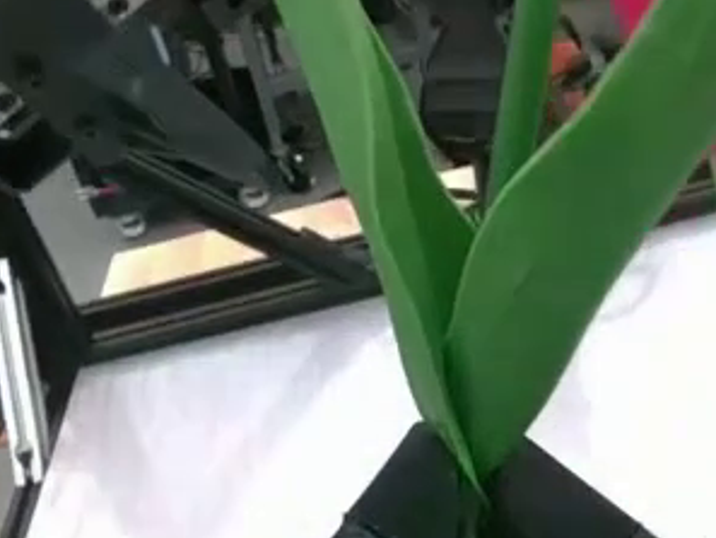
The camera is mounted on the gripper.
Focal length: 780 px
i need the depth for the surface at (56, 394)
Tell me briefly.
=> Roughly 561 millimeters.
What distance is the surface at (292, 406) from the camera at? Tell me briefly.
=> 504 millimeters or so.
Determine the distance from the surface at (292, 406) to the surface at (471, 459). Tell me briefly.
=> 424 millimeters or so.
